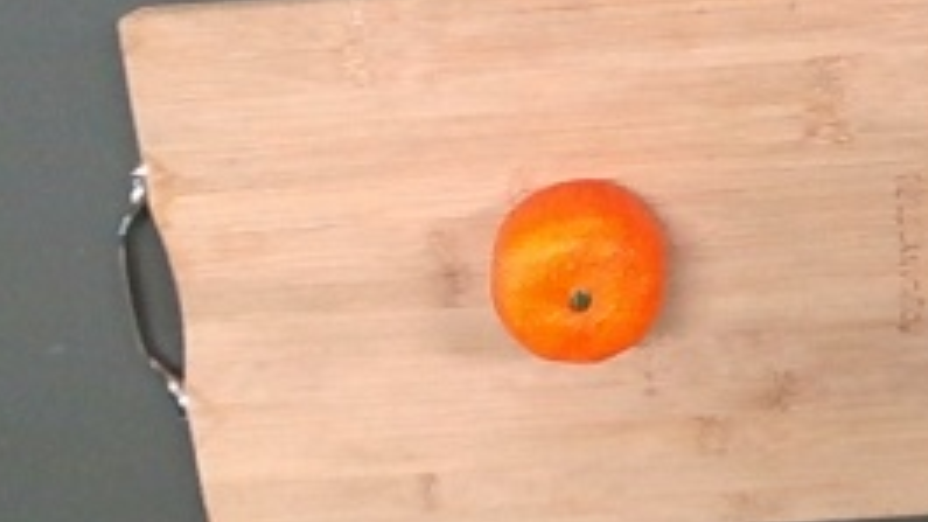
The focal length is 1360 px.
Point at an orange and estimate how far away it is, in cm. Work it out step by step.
Position in the image: (576, 271)
Endpoints: (579, 180), (579, 362)
Apparent size = 362 - 180 = 182 px
Actual size ~ 6.9 cm
Depth = focal length * actual size / apparent size = 1360 * 6.9 / 182 = 51.6 cm
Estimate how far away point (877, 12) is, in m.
0.525
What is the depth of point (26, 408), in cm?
58.1
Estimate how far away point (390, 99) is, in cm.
53.7
